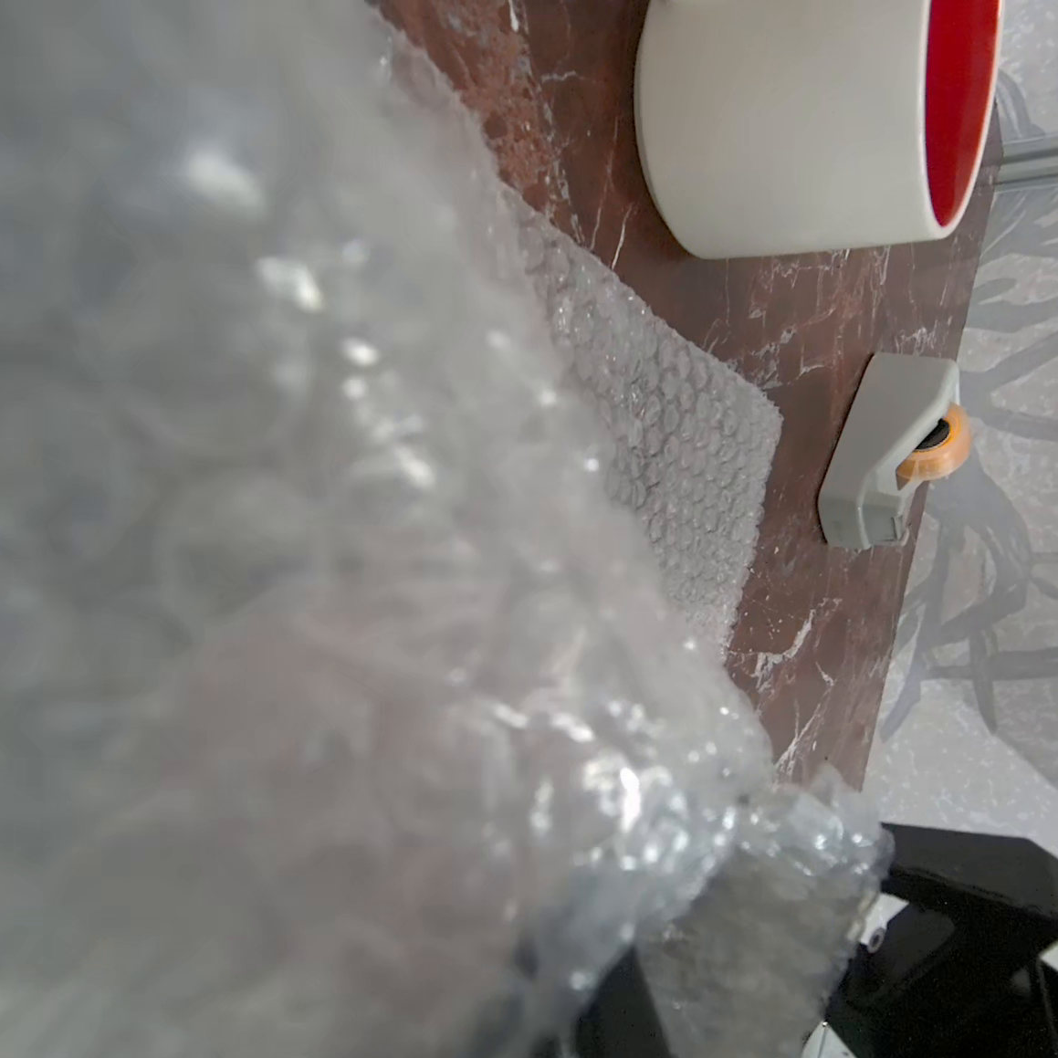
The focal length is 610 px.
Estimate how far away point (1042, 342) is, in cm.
62.0
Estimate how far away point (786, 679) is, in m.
0.389
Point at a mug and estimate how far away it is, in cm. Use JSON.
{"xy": [809, 108], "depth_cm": 15.3}
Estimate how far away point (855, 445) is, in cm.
37.3
